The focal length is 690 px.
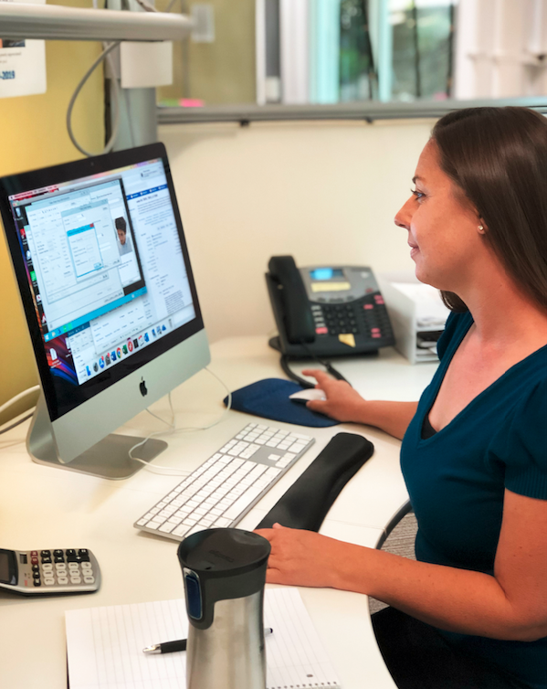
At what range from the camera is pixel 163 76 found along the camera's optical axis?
1547 millimetres

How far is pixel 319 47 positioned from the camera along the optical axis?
11.8 feet

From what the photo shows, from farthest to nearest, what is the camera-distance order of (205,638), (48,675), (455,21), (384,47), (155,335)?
(384,47), (455,21), (155,335), (48,675), (205,638)

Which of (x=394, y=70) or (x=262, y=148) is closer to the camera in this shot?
(x=262, y=148)

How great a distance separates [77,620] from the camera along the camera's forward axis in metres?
0.75

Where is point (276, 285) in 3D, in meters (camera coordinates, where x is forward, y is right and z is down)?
(1.63, 0.01, -0.14)

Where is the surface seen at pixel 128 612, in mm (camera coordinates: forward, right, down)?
(757, -158, 292)

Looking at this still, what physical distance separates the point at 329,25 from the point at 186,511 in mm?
3301

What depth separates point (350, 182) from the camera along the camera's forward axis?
5.99ft

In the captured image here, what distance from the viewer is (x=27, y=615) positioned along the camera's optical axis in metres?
0.76

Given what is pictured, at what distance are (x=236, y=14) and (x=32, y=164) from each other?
7.25 feet

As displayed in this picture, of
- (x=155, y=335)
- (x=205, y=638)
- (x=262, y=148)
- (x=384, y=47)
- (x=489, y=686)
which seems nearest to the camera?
(x=205, y=638)

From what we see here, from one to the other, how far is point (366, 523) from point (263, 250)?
40.3 inches

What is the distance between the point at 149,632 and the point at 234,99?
301 centimetres

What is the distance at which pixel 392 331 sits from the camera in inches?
63.2

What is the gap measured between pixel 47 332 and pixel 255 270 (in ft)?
3.22

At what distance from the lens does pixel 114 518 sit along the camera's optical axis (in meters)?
0.95

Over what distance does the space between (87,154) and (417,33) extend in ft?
9.19

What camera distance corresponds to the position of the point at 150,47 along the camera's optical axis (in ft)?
4.88

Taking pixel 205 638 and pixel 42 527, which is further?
pixel 42 527

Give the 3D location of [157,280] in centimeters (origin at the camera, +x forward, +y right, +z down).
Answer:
(118, -20, -11)

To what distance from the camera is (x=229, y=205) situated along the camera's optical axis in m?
1.79

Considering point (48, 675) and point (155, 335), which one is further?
point (155, 335)
